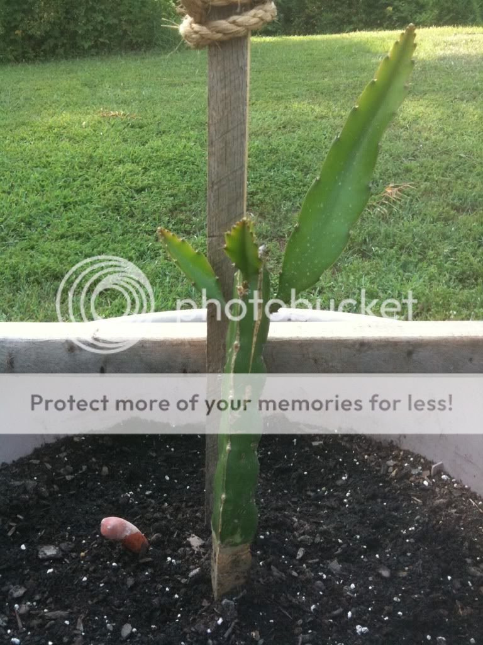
the dragon fruit cactus located at (297, 276) tip-to-tip length: 49.8 cm
true length of the cactus segment located at (234, 436): 27.3 cm
the cactus segment located at (234, 436) span across: 3.4 cm
est. distance the dragon fruit cactus located at (297, 276) to the wooden stake located at (224, 187): 9.7 cm
